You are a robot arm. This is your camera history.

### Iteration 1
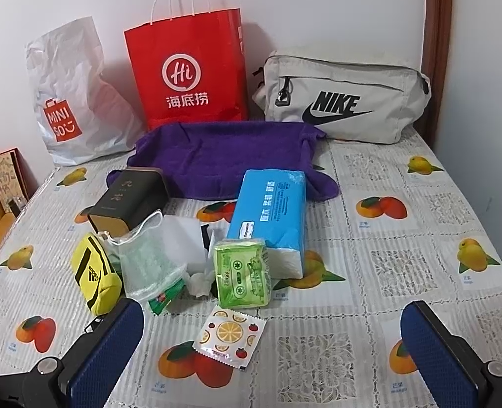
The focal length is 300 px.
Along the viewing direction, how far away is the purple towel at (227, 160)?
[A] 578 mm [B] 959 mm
[A]

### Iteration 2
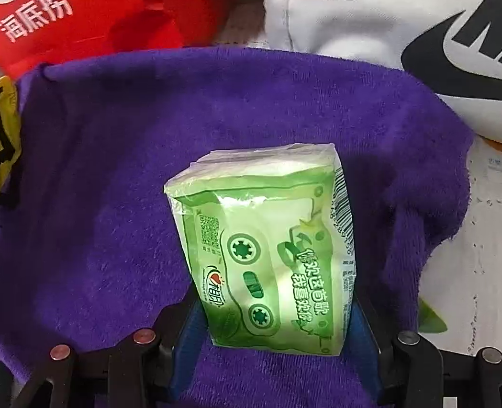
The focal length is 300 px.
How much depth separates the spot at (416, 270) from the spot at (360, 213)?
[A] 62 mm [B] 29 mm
[B]

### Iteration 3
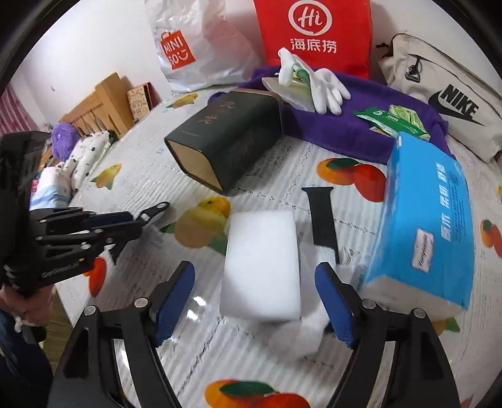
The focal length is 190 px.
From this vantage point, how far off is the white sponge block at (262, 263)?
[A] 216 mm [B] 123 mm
[B]
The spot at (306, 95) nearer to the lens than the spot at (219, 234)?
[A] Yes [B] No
[B]

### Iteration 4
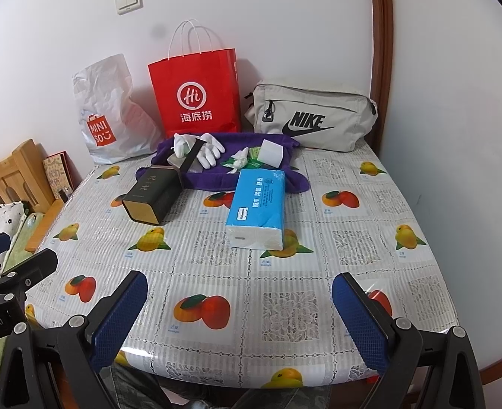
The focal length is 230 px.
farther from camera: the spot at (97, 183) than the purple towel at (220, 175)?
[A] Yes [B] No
[A]
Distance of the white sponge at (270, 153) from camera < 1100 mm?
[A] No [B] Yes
[B]
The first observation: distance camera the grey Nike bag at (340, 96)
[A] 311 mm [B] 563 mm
[B]
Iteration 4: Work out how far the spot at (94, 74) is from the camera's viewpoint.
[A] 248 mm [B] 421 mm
[B]
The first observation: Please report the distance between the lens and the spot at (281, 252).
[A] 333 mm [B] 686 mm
[A]
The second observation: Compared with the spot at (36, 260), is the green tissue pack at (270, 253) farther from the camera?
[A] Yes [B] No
[B]
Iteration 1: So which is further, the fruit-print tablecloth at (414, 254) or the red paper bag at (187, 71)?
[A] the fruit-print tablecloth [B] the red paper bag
[B]
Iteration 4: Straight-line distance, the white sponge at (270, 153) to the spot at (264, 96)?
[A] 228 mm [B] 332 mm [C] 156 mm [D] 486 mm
[A]
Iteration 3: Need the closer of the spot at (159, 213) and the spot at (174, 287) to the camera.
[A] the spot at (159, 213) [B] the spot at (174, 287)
[B]
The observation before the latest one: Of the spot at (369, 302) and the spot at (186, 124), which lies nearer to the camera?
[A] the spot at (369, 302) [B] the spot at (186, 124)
[A]
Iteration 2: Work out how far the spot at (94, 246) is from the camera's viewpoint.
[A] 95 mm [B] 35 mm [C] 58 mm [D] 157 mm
[D]
